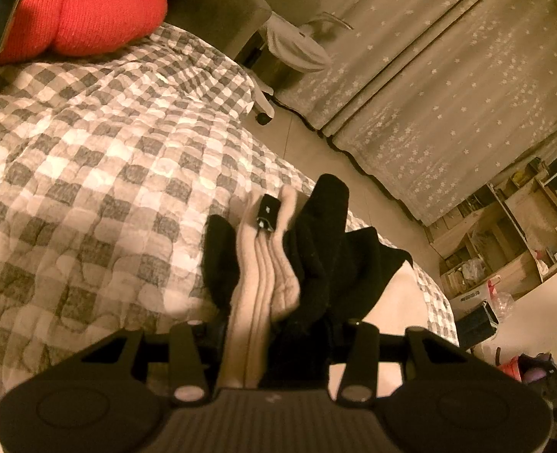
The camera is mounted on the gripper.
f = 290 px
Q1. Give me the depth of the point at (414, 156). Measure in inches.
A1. 68.2

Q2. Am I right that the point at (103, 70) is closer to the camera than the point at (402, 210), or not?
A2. yes

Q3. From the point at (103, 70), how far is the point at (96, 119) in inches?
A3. 4.0

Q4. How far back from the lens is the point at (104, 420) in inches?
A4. 1.7

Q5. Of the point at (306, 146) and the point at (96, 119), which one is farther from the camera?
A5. point at (306, 146)

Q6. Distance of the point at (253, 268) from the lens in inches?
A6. 5.1

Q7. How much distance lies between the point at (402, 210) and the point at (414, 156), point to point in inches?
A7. 17.6

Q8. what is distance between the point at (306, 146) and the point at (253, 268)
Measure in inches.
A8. 58.0

